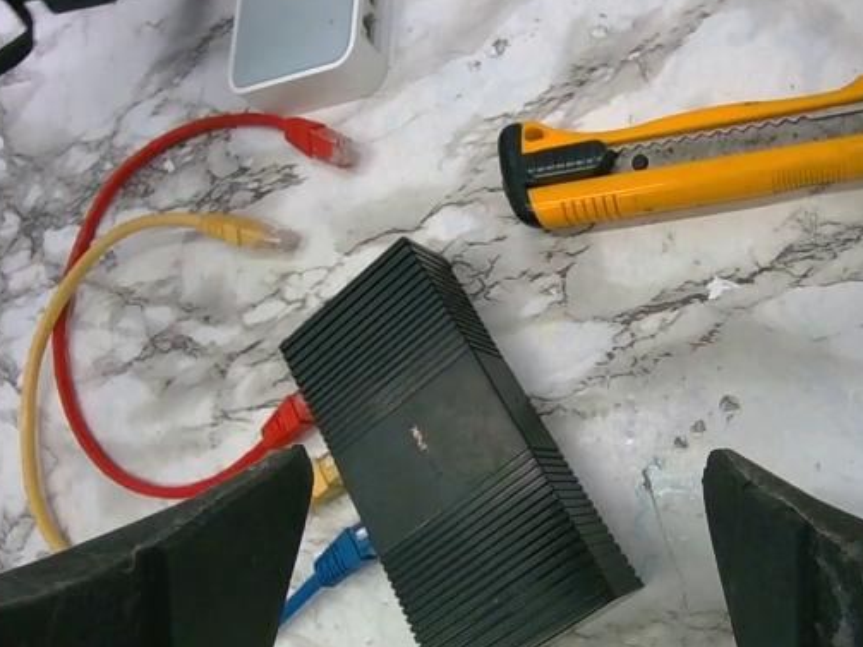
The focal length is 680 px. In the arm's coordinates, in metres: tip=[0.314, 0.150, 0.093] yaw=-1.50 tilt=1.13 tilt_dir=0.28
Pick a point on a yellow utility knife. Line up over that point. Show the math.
Yellow utility knife: at (755, 148)
Going straight down, the gripper lands at: (613, 488)
Gap right in the picture: about 0.055 m
Gap up in the picture: about 0.099 m
Picture right, in the arm's axes = (cos(yaw), sin(yaw)) = (cos(-1.50), sin(-1.50)) = (0.071, -0.997)
Picture up, in the arm's axes = (-sin(yaw), cos(yaw)) = (0.997, 0.071)
Move = gap right * picture right + gap up * picture up = 0.055 * (0.071, -0.997) + 0.099 * (0.997, 0.071) = (0.103, -0.048) m
Goal = tip + move = (0.314, 0.150) + (0.103, -0.048) = (0.417, 0.102) m
Length of the move = sqrt(0.103^2 + (-0.048)^2) = 0.114 m
Lined up before the move (within 0.02 m)? 0.114 >= 0.02, so no
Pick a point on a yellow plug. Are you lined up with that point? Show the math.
Yellow plug: at (328, 486)
Going straight down, the gripper lands at: (613, 488)
Gap right in the picture: about -0.103 m
Gap up in the picture: about 0.004 m
Picture right, in the arm's axes = (cos(yaw), sin(yaw)) = (cos(-1.50), sin(-1.50)) = (0.071, -0.997)
Picture up, in the arm's axes = (-sin(yaw), cos(yaw)) = (0.997, 0.071)
Move = gap right * picture right + gap up * picture up = -0.103 * (0.071, -0.997) + 0.004 * (0.997, 0.071) = (-0.003, 0.103) m
Goal = tip + move = (0.314, 0.150) + (-0.003, 0.103) = (0.311, 0.253) m
Length of the move = sqrt((-0.003)^2 + 0.103^2) = 0.103 m
Lined up (within 0.02 m)? 0.103 >= 0.02, so no
